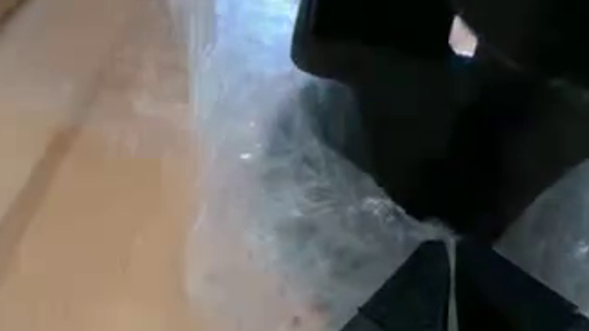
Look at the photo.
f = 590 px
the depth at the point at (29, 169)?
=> 25.2 centimeters.
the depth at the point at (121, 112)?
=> 27.1 centimeters.
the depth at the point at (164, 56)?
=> 29.2 centimeters.
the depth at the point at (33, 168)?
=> 25.3 centimeters.
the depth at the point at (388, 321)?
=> 7.3 centimeters.
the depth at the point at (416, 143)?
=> 12.2 centimeters.
